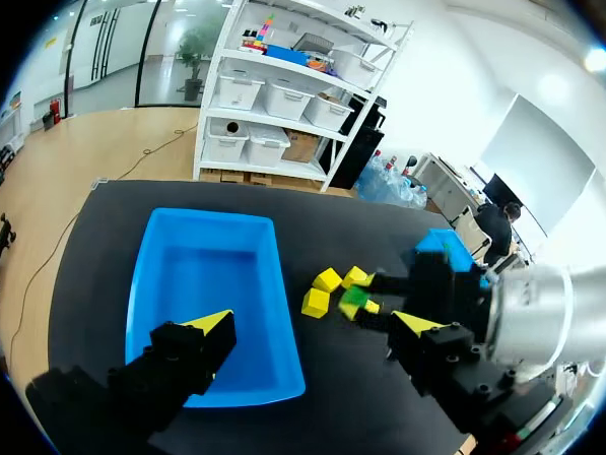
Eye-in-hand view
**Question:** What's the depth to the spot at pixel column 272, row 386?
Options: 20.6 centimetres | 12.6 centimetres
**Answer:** 20.6 centimetres

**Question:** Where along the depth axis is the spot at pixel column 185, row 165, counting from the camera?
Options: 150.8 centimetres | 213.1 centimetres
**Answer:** 150.8 centimetres

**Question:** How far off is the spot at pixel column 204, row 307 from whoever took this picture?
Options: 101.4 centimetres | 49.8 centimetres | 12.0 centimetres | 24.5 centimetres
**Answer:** 24.5 centimetres

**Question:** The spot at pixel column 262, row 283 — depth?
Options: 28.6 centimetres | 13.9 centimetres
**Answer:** 28.6 centimetres

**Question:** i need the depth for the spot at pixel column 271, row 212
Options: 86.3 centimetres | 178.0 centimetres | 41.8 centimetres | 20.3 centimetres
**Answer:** 41.8 centimetres

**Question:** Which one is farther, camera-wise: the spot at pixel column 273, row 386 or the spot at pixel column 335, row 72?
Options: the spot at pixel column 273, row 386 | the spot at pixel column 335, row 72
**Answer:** the spot at pixel column 335, row 72

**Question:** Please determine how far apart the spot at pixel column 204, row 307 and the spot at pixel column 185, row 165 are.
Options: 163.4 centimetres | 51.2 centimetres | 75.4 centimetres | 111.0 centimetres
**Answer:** 163.4 centimetres

